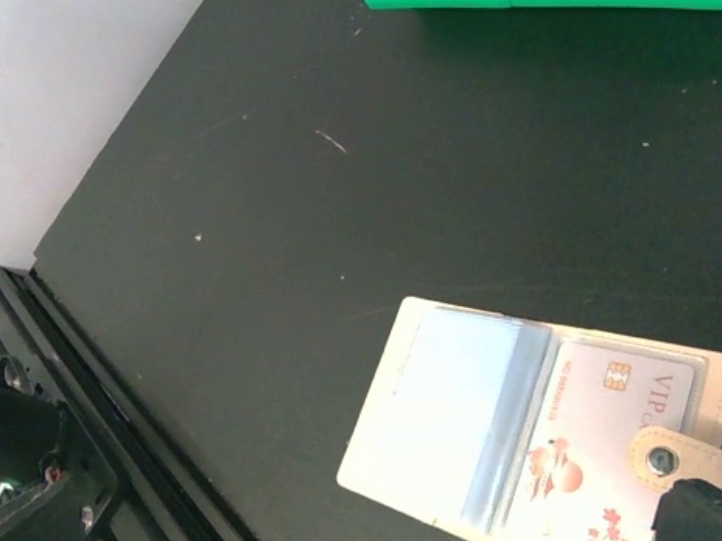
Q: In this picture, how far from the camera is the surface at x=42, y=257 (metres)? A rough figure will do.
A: 0.62
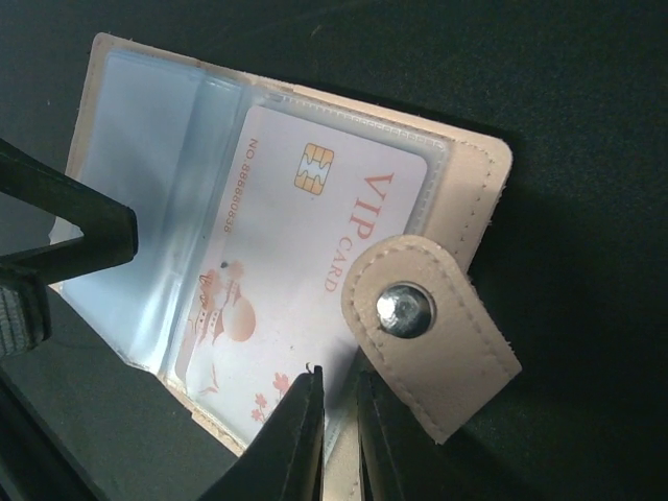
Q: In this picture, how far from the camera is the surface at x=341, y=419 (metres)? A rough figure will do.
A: 0.10
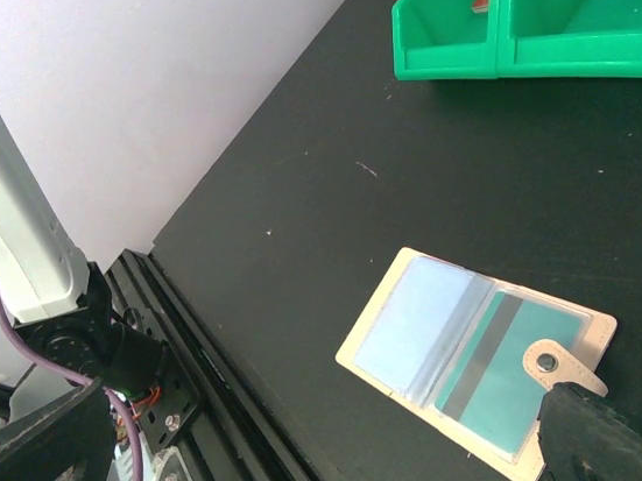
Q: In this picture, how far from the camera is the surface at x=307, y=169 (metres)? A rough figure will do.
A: 0.53
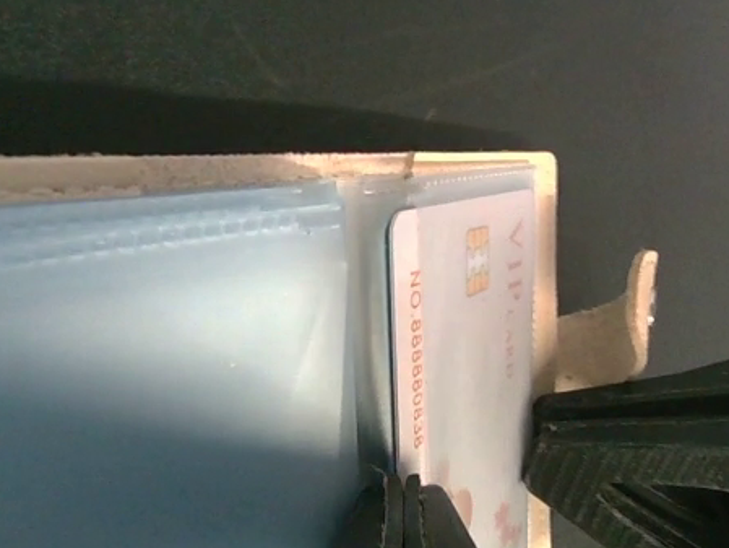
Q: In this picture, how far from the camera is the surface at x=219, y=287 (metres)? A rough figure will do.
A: 0.08
